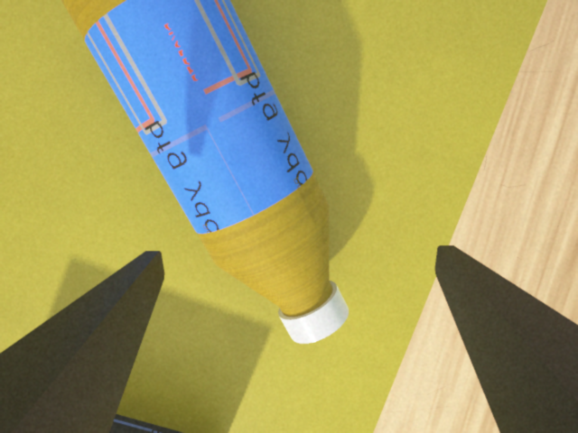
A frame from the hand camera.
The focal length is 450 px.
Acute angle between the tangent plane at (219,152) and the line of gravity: 85°
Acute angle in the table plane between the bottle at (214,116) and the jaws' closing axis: 65°
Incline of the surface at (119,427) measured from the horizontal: 90°
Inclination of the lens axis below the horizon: 75°
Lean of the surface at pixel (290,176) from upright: 53°
